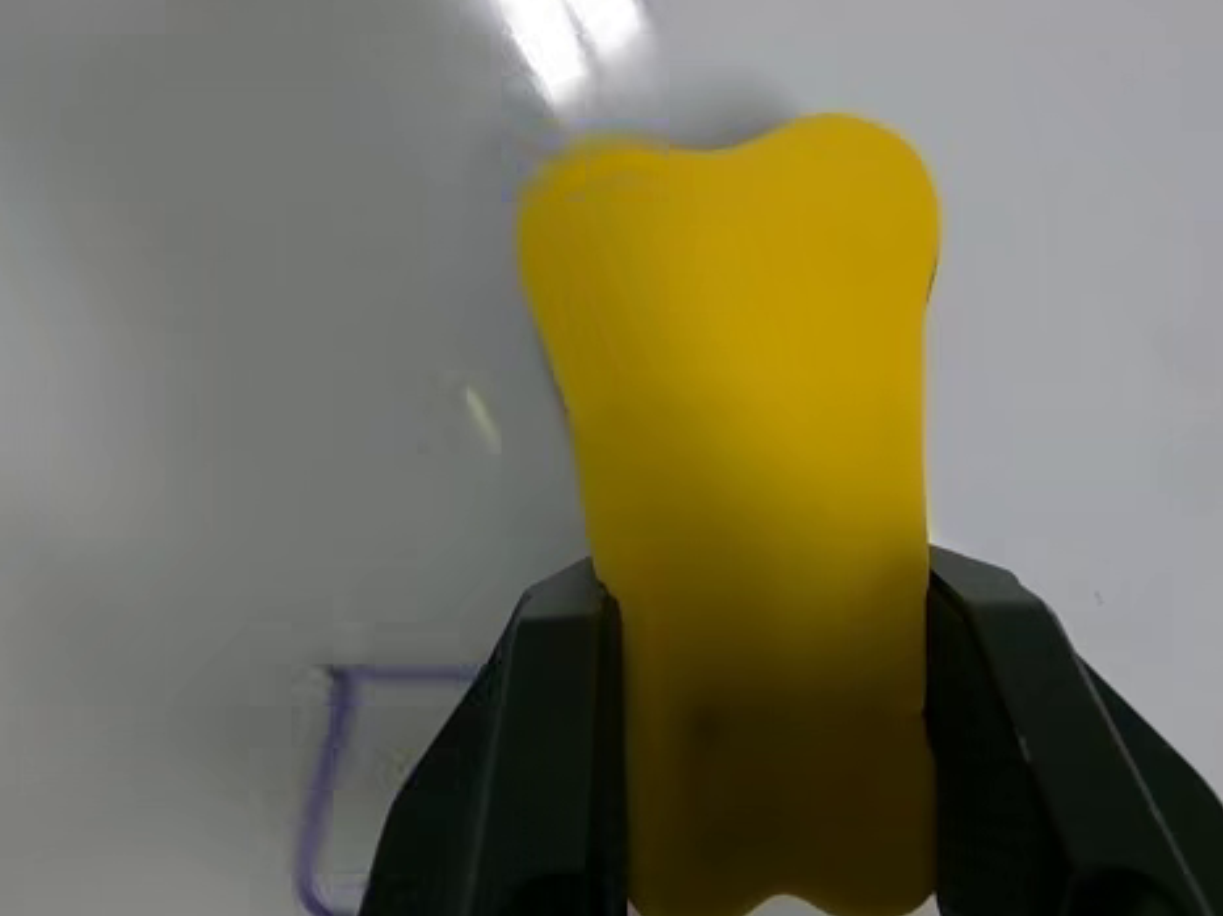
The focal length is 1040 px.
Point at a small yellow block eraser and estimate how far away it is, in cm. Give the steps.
Pixel: (725, 297)
Opposite edges: (723, 151), (768, 895)
Apparent size = sqrt((768 - 723)^2 + (895 - 151)^2) = 745 px
Real size ≈ 5.9 cm
Depth = focal length * real size / apparent size = 1040 * 5.9 / 745 = 8.2 cm
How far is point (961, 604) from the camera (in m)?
0.08
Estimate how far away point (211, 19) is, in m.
0.10
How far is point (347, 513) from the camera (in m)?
0.11
